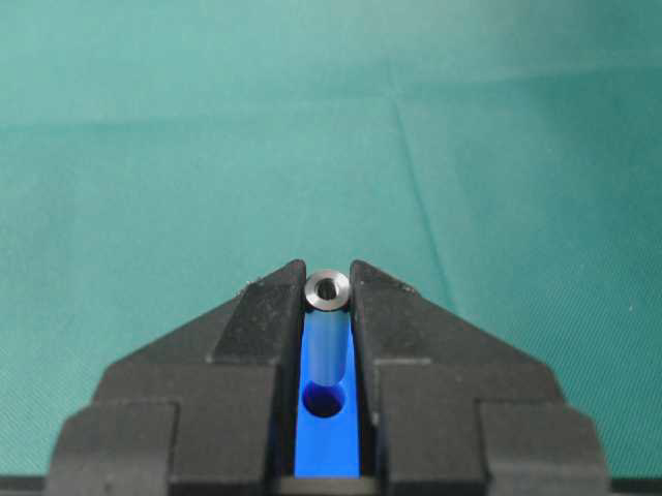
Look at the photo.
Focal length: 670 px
Query: Please determine how far apart the shaft near (x=327, y=289) and the surface at (x=471, y=186) are. Roughly is fine.
Result: Around 19 centimetres.
Query: Estimate, in the real 3D scene, the distance from the surface at (x=206, y=333) to the surface at (x=229, y=239). Roughly is fine.
Result: 19 centimetres or so.
Query: Give the depth of the shaft near (x=327, y=289) relative to the camera. Roughly is fine.
Result: Somewhere near 15 centimetres.
Query: Which is closer: the surface at (x=531, y=364), the surface at (x=588, y=289)?
Result: The surface at (x=531, y=364).
Query: How far away does the surface at (x=471, y=186) sit from the point where this was shot? Roughly is fine.
Result: I'd estimate 32 centimetres.
